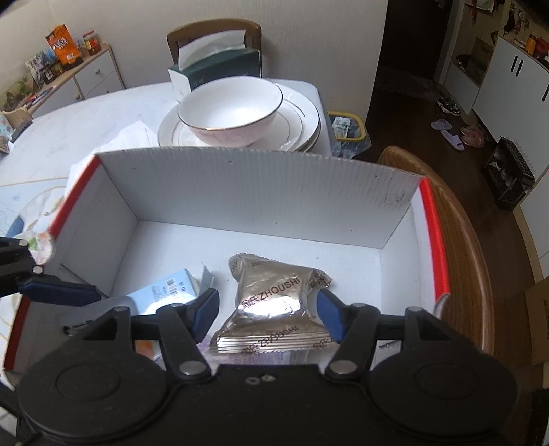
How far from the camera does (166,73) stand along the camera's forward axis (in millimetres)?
1025

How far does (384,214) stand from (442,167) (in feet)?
5.318

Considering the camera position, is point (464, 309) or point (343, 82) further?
point (343, 82)

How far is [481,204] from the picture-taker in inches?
47.52

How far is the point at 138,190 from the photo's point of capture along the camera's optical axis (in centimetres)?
22.6

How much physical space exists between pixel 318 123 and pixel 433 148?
1673mm

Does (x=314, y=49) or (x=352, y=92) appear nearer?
(x=314, y=49)

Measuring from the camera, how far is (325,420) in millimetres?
38

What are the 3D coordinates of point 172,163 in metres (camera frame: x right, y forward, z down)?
(-0.079, 0.191, -0.057)

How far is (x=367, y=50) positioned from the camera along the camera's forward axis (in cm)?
84.0

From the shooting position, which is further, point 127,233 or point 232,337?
point 127,233

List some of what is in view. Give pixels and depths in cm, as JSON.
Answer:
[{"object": "silver foil packet", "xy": [275, 302], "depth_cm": 17.7}, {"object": "green tissue box", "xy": [220, 69], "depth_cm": 35.7}, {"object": "light blue packet", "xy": [165, 292], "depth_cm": 19.8}]

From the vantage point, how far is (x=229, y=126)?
0.911ft

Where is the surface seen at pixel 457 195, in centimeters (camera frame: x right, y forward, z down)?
(115.0, 124.3, -23.7)

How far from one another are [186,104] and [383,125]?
5.618 feet

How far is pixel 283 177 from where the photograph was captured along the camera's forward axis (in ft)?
0.613

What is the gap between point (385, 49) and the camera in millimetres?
1888

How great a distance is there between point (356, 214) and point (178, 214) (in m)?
0.172
